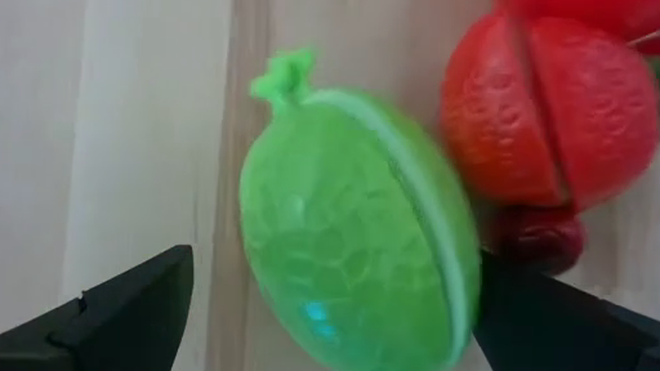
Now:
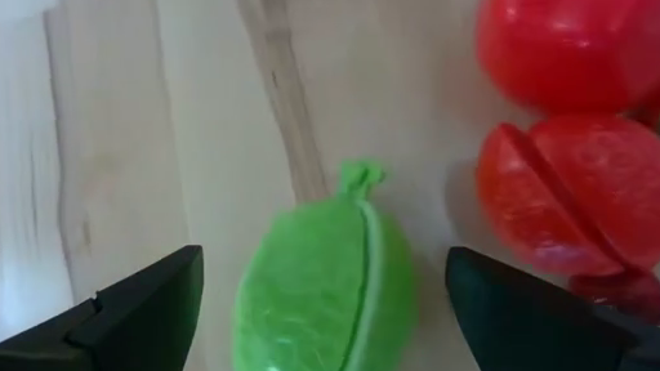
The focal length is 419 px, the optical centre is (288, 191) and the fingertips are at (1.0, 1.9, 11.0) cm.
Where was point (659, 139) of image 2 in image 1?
[649, 68]
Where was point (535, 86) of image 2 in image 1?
out of view
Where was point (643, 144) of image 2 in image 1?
[637, 67]
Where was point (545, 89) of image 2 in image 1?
out of view
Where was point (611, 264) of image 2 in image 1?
[560, 194]
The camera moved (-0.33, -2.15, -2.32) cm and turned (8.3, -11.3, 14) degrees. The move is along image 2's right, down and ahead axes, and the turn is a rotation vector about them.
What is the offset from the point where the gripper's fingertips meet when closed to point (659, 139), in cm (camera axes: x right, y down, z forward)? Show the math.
In image 1: (649, 68)
Lens distortion: small
With the camera's turn undone = (649, 68) rotated by (-8.3, 11.3, -14) degrees = (754, 6)
Parallax in y = 6 - 139 = -133 px
Pixels from centre = 6 - 191 = -185 px
Depth = (focal length * move down - pixels from centre * move ahead) / parallax = (419 * (-2.15) - (-185) * (-2.32)) / (-133) = (-900.85 - 429.2) / (-133) = -1330.05 / (-133) = 10.0 cm
Right of the camera: about 9.0 cm
Down from the camera: about -1.3 cm
From the fingertips = (right, down, depth) - fingertips = (9.0, -1.3, 10.0) - (1.0, 1.9, 11.0) = (8.0, -3.2, -1.0) cm
Between the fingers? no
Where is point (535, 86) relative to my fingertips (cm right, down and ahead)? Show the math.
In image 1: out of view, so can't triangulate
Estimated depth: about 11.0 cm
Right of the camera = (x - centre x) * depth / focal length = (535 - 288) * 11.0 / 419 = 6.5 cm
Down from the camera = (y - centre y) * depth / focal length = (86 - 191) * 11.0 / 419 = -2.8 cm
From the fingertips = (right, down, depth) - fingertips = (6.5, -2.8, 11.0) - (1.0, 1.9, 11.0) = (5.5, -4.7, 0.0) cm
Between the fingers? no
